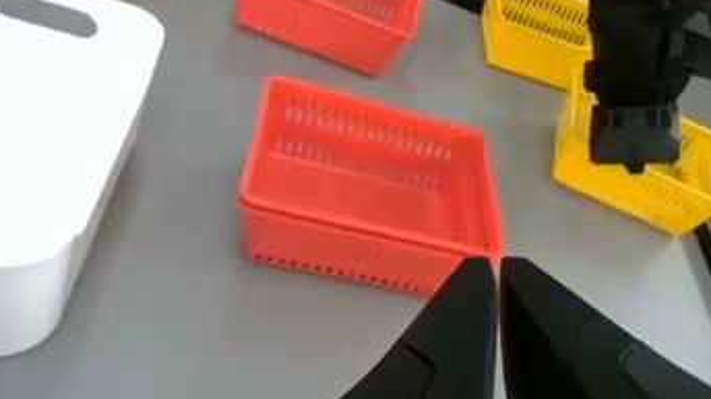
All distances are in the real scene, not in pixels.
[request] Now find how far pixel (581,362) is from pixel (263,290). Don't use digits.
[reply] Thirty-three centimetres
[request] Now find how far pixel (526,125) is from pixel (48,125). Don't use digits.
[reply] Thirty-nine centimetres
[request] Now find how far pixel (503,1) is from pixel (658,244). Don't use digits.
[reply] Thirty-two centimetres
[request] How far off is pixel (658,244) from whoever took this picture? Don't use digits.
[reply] Fifty-four centimetres
